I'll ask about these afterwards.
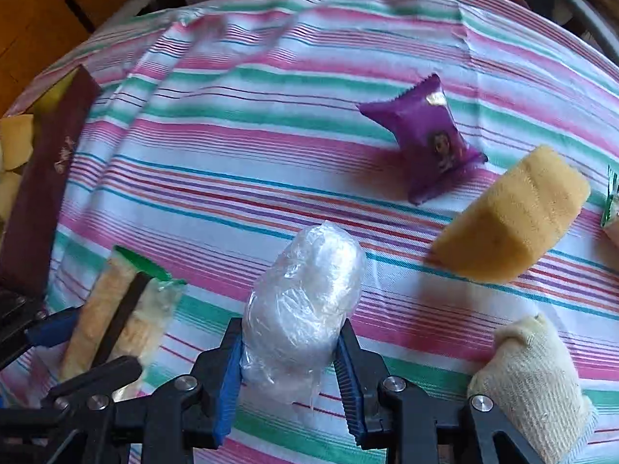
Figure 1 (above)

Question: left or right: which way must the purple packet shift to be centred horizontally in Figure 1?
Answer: Left

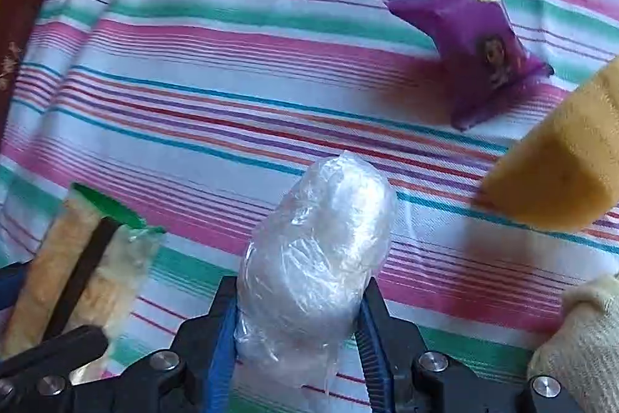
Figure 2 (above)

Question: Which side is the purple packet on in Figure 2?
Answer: Right

